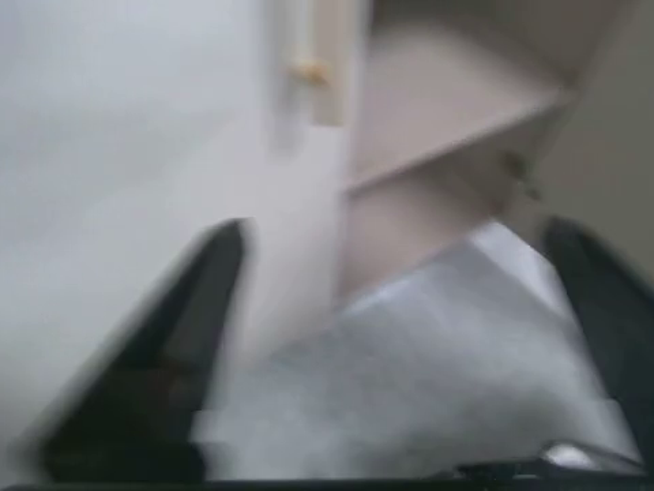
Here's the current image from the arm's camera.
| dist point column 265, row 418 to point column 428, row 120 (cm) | 51 |
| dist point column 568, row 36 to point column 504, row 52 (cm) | 8 |
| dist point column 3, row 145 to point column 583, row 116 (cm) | 65 |
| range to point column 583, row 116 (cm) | 60 |
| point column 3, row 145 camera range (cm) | 25 |
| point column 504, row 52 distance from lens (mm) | 598 |
